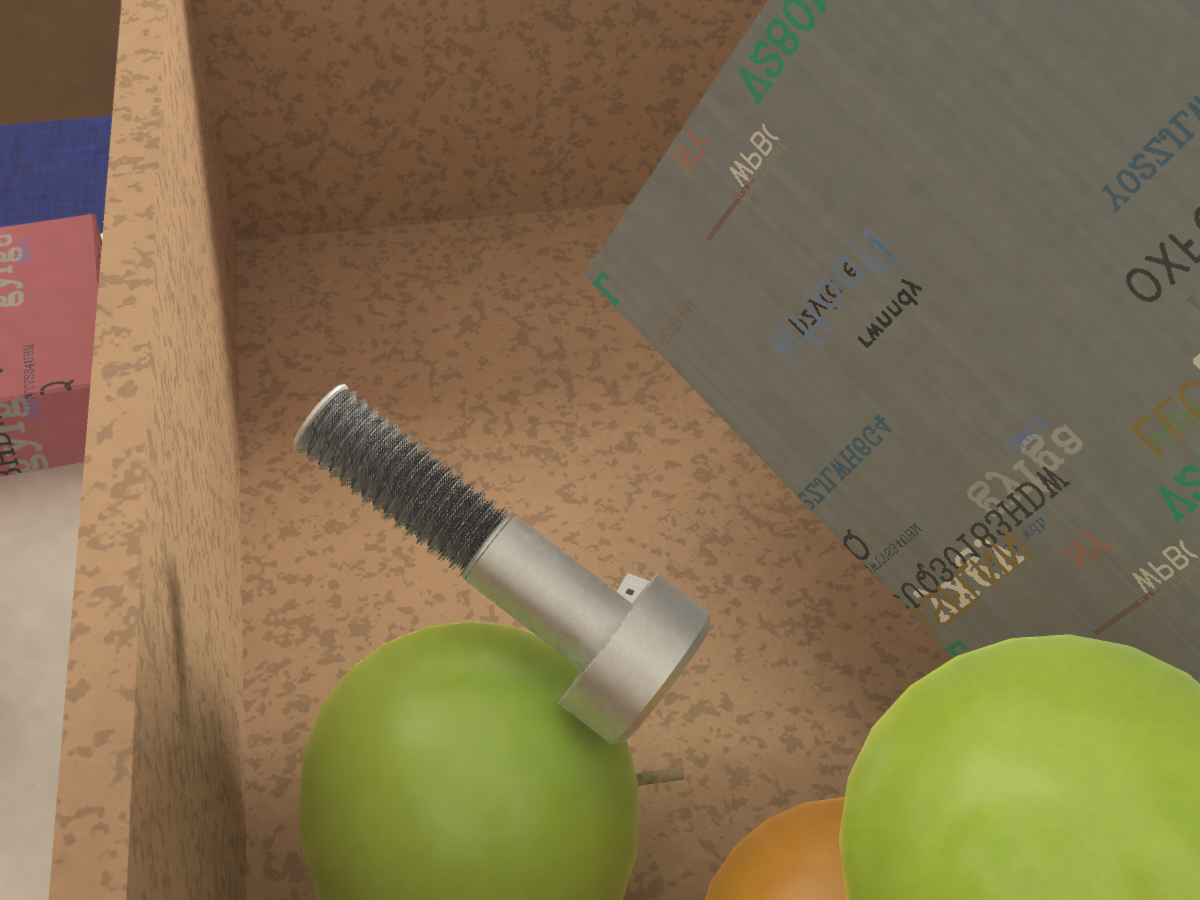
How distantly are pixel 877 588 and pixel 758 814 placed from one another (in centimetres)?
7.6

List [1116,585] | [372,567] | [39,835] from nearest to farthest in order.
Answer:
[1116,585] → [39,835] → [372,567]

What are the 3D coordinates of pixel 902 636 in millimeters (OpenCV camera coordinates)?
(75, 46, 403)

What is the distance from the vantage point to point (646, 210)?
1.113ft

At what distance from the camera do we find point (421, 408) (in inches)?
18.21

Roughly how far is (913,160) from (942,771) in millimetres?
117

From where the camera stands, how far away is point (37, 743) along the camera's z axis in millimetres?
383

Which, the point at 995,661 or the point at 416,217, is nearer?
the point at 995,661

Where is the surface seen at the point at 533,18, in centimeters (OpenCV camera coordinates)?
(-2.0, -12.8, 48.1)

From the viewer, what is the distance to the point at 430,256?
0.51 m

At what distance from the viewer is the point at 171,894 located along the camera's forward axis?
25.6cm

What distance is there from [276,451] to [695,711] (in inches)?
5.63

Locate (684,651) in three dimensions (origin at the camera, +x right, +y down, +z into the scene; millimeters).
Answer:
(15, 36, 288)

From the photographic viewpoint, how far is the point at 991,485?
0.32m

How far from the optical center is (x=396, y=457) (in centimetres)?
29.8

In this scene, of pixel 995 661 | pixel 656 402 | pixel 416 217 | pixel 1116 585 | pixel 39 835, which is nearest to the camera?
pixel 995 661

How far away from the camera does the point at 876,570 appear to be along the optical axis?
1.136ft

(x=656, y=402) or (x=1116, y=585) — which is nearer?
(x=1116, y=585)

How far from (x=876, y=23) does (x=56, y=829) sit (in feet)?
0.62

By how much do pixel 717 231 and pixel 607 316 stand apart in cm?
16.3

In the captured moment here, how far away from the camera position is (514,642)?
31.5 cm

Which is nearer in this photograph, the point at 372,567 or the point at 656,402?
the point at 372,567

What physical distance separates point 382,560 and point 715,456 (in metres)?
0.10
